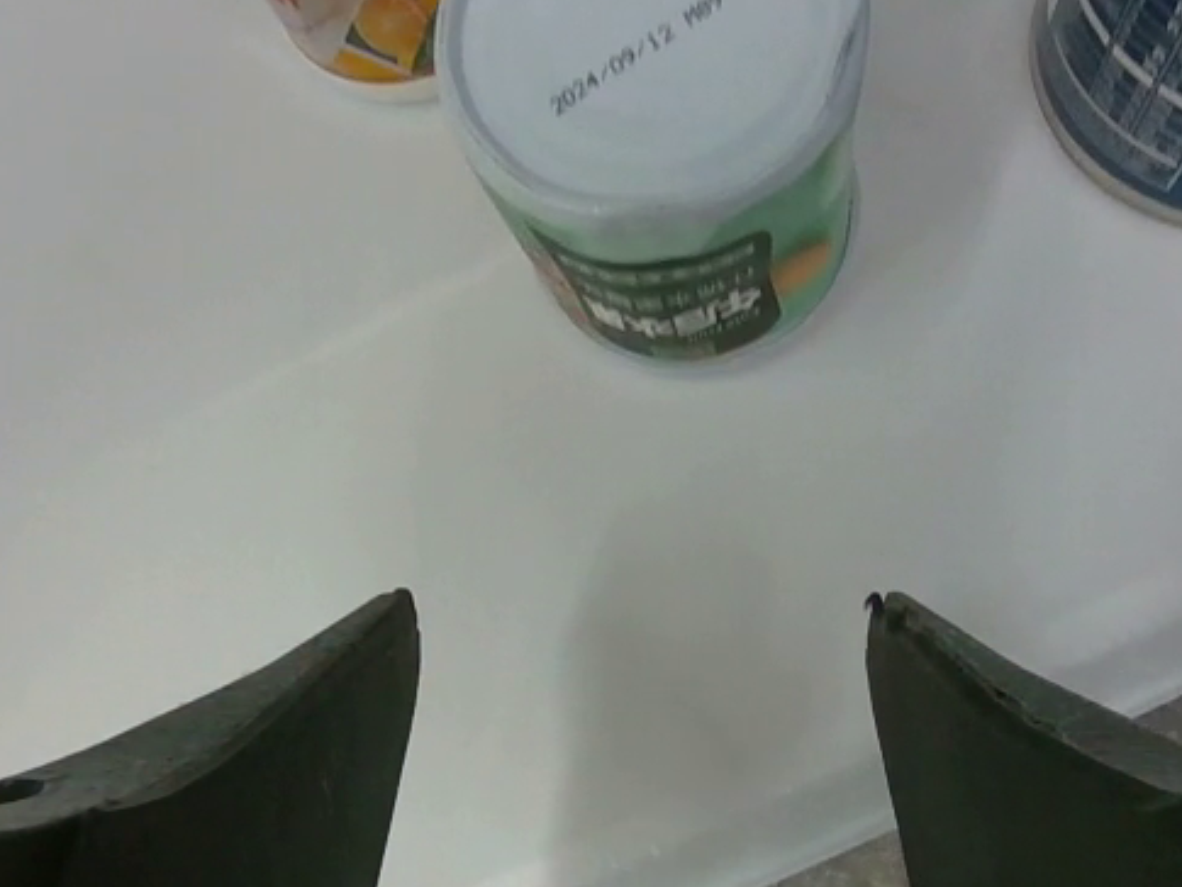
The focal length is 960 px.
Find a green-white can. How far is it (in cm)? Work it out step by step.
Position in the image: (654, 88)
Endpoints: (464, 146), (849, 146)
Size in pixels = 849 − 464 = 385 px
Actual size ≈ 5.6 cm
Depth = focal length × actual size ÷ size in pixels = 960 × 5.6 ÷ 385 = 14.0 cm
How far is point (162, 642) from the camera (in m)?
0.205
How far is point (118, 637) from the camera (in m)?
0.206
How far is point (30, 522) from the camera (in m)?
0.215
